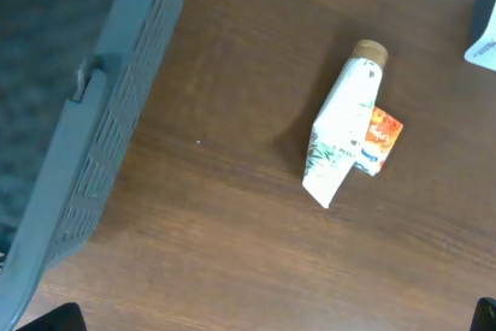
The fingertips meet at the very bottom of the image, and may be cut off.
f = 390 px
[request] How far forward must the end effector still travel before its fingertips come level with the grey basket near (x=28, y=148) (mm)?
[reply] 334 mm.
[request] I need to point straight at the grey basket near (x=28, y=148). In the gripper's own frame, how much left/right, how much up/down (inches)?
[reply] Left: 11.1 in, down: 3.2 in.
